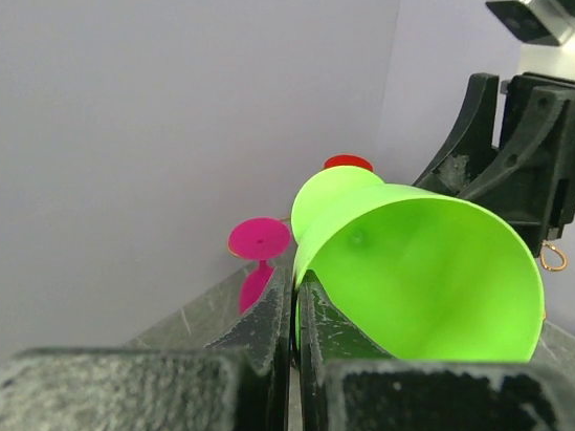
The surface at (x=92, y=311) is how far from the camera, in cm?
~63.0 centimetres
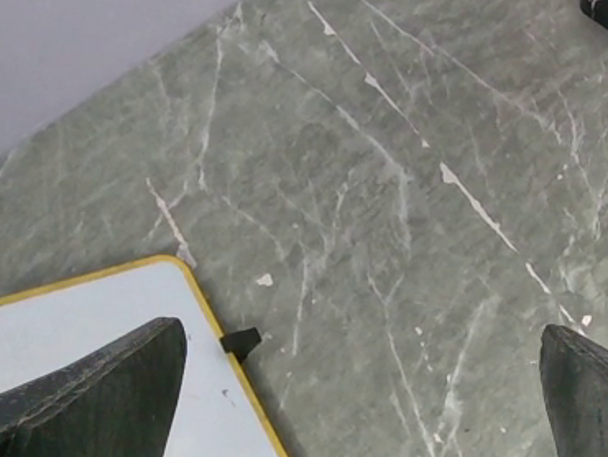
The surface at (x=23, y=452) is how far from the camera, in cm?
~8.4 centimetres
